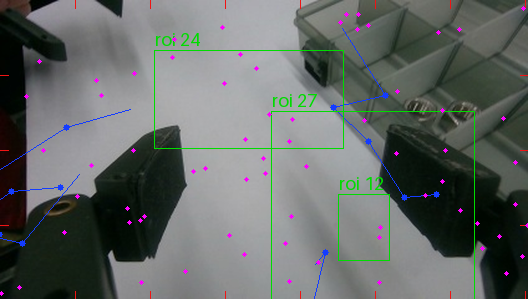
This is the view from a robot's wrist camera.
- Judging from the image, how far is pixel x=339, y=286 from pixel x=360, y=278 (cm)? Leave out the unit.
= 1.2
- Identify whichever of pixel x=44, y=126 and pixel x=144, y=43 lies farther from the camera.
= pixel x=144, y=43
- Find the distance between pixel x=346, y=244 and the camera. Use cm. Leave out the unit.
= 15.7
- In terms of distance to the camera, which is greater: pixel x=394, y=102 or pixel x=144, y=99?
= pixel x=144, y=99
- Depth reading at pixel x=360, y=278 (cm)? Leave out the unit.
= 14.7
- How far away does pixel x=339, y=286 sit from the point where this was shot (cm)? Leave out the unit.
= 14.6
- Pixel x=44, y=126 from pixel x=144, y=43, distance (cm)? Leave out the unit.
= 12.8
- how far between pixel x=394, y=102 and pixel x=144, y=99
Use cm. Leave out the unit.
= 20.9
